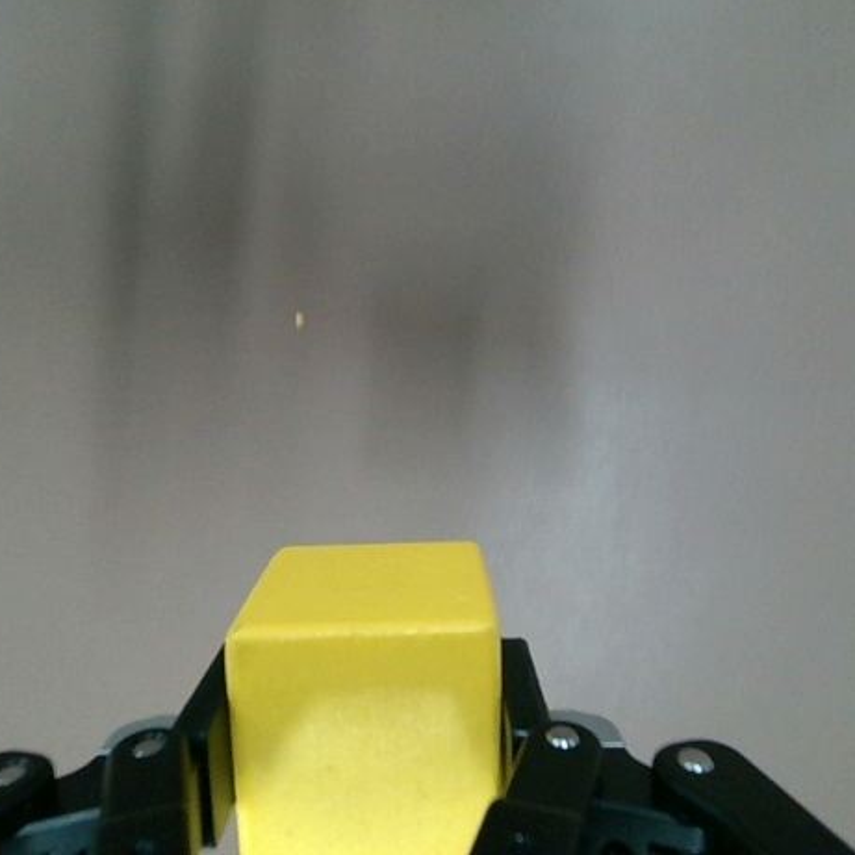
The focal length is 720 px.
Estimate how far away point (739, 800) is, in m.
0.096
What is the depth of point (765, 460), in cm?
34.4
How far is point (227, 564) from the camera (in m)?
0.382
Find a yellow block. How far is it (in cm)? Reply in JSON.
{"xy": [362, 651], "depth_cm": 12.9}
